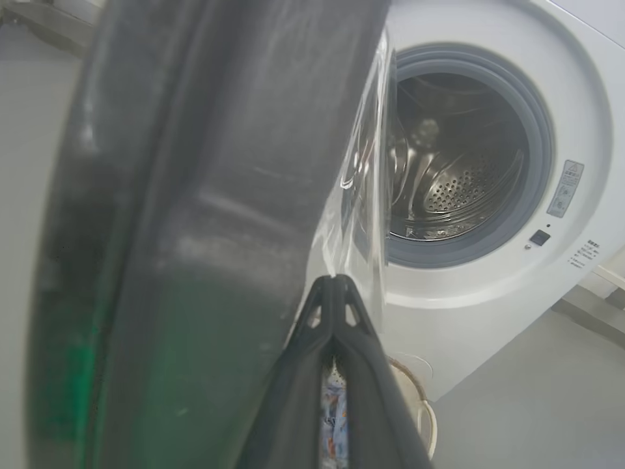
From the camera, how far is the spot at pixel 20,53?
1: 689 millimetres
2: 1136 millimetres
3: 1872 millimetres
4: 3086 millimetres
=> 2
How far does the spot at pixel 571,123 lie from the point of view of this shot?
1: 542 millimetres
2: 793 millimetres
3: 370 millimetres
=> 3
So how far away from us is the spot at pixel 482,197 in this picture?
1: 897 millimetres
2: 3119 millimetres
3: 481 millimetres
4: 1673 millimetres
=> 3
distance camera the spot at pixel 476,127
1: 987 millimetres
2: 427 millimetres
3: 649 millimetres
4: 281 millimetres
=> 2
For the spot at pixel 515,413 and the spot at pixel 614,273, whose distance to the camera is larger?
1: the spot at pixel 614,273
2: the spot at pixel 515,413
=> 1
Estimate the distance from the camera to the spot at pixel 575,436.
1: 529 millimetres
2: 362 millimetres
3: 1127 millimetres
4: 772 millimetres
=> 4
